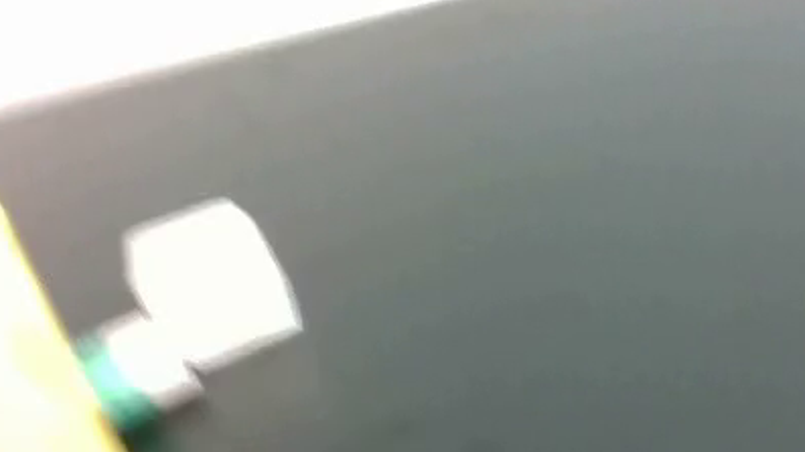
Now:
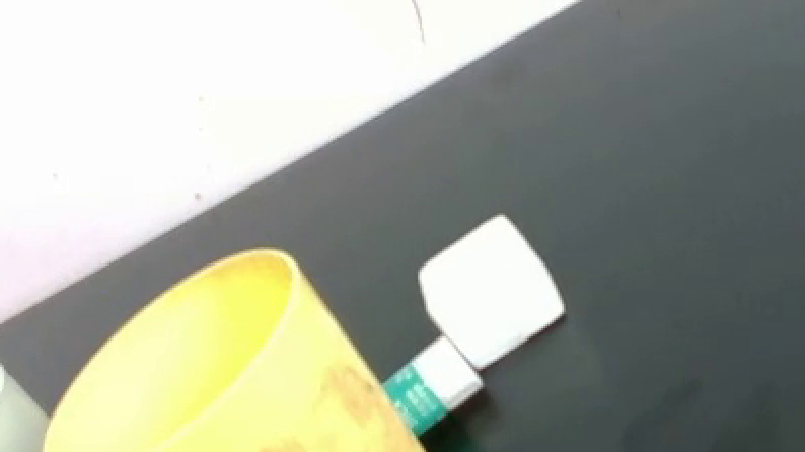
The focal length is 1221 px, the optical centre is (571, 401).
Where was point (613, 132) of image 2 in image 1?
[372, 154]
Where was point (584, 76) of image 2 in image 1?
[352, 90]
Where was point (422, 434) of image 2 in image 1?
[126, 430]
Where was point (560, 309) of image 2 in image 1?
[295, 324]
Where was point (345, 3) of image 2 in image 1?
out of view
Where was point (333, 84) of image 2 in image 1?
[81, 43]
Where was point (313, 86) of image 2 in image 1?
[58, 41]
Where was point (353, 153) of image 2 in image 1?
[92, 120]
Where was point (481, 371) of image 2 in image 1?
[202, 376]
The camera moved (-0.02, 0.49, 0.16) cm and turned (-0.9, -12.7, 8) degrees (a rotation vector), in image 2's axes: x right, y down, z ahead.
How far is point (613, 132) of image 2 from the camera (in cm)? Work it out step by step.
In image 1: (372, 154)
Lens distortion: small
Without the rotation = (372, 154) rotated by (0.9, 12.7, -8) degrees = (610, 149)
Parallax in y = 149 − 132 = 17 px
Pixels from centre = 149 − 401 = -252 px
Depth = (focal length × move down − pixels from centre × move ahead) ÷ parallax = (1221 × 0.49 − (-252) × 0.16) ÷ 17 = (598.29 − (-40.32)) ÷ 17 = 638.61 ÷ 17 = 37.6 cm
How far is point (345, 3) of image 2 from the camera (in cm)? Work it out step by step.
In image 1: out of view, so can't triangulate
Depth ≈ 49.2 cm
